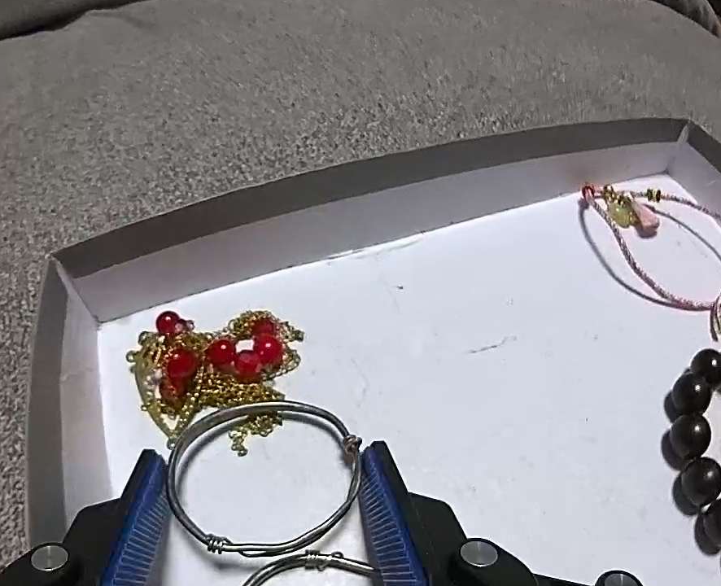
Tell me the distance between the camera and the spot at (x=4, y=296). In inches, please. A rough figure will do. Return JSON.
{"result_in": 6}

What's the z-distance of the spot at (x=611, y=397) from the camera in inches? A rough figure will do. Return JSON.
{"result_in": 6}

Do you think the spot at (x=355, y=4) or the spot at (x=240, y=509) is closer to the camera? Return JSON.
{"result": "spot at (x=240, y=509)"}

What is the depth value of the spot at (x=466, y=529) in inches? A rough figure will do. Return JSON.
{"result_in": 5}

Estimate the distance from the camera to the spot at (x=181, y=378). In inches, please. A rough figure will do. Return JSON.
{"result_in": 5}

